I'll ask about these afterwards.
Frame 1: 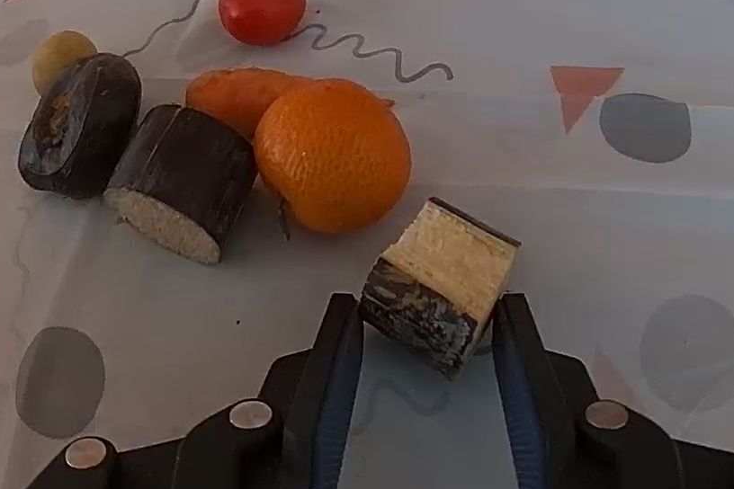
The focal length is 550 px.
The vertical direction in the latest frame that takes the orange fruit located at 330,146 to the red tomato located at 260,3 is up.
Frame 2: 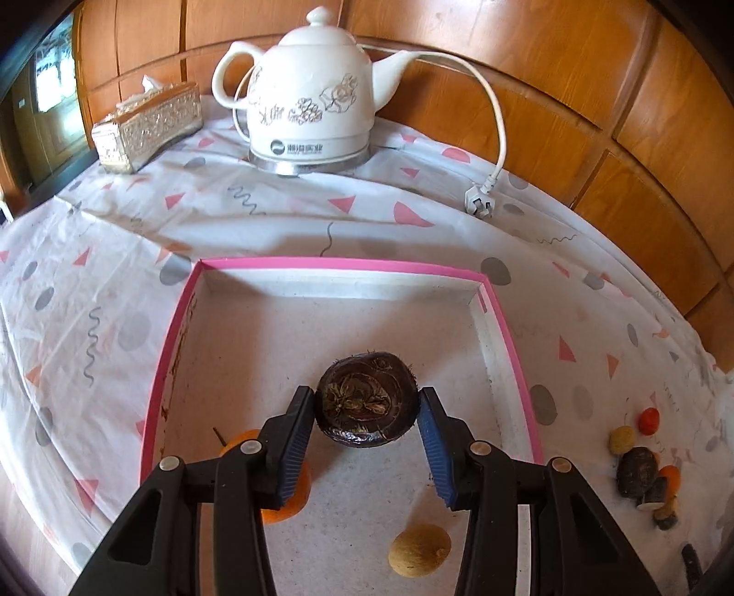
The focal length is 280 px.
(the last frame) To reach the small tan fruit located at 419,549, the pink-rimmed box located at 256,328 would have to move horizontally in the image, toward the right.
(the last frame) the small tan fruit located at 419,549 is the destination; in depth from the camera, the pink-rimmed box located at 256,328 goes closer
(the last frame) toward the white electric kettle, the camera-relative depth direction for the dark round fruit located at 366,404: farther
